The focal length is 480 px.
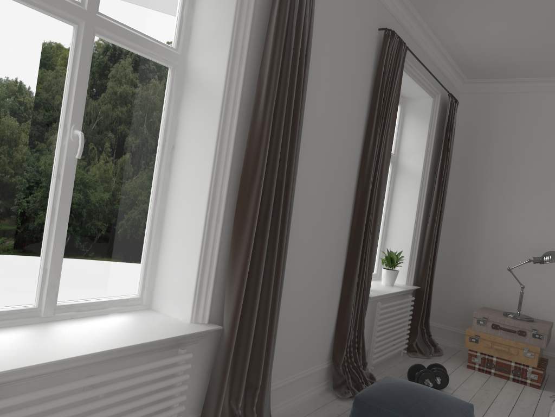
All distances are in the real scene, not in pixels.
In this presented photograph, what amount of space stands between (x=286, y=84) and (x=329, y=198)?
1058 millimetres

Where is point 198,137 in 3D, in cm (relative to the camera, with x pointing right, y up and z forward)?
(-39, 35, 238)

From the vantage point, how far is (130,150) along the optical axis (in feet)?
7.54

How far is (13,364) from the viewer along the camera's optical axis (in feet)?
5.02

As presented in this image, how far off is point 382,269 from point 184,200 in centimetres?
320

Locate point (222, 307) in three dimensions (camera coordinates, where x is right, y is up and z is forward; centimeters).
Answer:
(-28, -50, 245)

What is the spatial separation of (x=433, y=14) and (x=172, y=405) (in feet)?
11.6

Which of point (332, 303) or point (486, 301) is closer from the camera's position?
point (332, 303)

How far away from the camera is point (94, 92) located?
2101 millimetres

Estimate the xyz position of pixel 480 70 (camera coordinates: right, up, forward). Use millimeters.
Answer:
(2163, 1464, 5122)

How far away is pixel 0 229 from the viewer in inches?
72.7

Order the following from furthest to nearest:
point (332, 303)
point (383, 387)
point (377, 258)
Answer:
point (377, 258)
point (332, 303)
point (383, 387)

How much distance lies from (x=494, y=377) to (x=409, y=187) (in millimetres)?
1974

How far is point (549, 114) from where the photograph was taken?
5.07 m

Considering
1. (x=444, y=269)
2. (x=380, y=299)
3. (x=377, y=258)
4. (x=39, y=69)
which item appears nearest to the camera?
(x=39, y=69)

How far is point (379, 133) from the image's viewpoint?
3.66m

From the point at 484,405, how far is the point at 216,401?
2.45m

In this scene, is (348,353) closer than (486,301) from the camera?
Yes

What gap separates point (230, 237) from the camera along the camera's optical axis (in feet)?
7.99

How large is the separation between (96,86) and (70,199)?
0.51 m

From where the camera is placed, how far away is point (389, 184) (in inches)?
199

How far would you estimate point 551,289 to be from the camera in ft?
16.2

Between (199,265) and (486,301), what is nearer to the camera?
(199,265)
